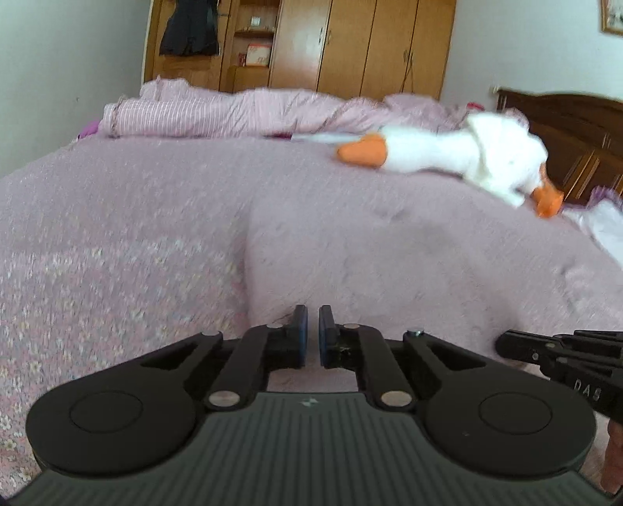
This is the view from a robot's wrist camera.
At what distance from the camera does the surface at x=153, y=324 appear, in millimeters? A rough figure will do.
195 millimeters
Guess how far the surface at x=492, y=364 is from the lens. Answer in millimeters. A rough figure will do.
66 millimeters
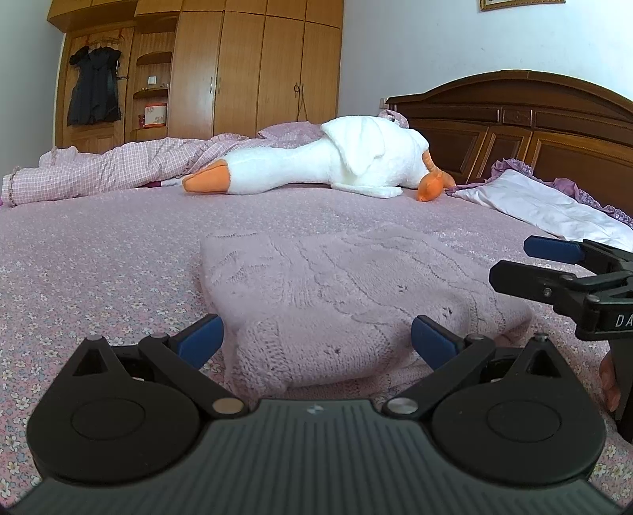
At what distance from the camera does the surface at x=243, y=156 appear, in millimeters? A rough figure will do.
720 millimeters
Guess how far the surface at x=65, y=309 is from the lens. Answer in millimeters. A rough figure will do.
193 millimeters
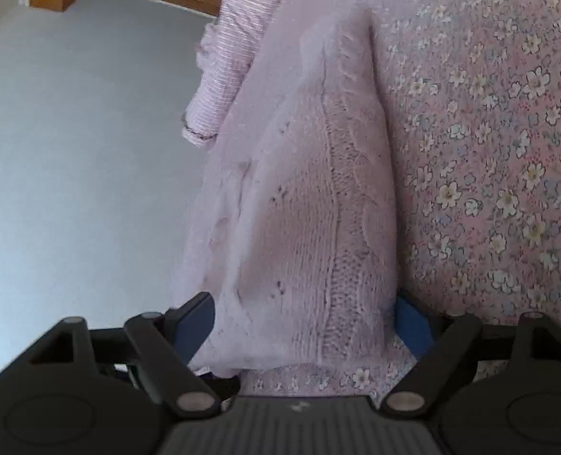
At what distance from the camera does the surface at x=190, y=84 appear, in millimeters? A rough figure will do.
2669 millimeters
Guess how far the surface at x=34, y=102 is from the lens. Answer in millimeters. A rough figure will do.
2057 millimeters
